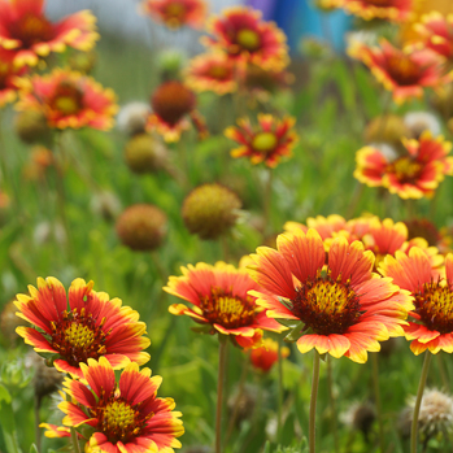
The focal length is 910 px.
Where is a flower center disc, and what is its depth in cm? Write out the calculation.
Pixel: (326, 305)
Opposite edges: (295, 297), (360, 314)
Apparent size = sqrt((360 - 295)**2 + (314 - 297)**2) = 67 px
Physical size ~ 2.5 cm
Depth = focal length * physical size / apparent size = 910 * 2.5 / 67 = 34.0 cm
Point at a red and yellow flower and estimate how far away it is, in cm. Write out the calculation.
Pixel: (329, 295)
Opposite edges: (256, 253), (400, 334)
Apparent size = sqrt((400 - 256)**2 + (334 - 253)**2) = 165 px
Physical size ~ 6.2 cm
Depth = focal length * physical size / apparent size = 910 * 6.2 / 165 = 34.2 cm
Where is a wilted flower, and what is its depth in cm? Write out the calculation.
Pixel: (210, 210)
Opposite edges: (183, 222), (239, 199)
Apparent size = sqrt((239 - 183)**2 + (222 - 199)**2) = 61 px
Physical size ~ 3.4 cm
Depth = focal length * physical size / apparent size = 910 * 3.4 / 61 = 50.7 cm
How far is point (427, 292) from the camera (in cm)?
35.0
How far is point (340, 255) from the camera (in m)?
0.35
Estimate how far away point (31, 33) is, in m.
0.57
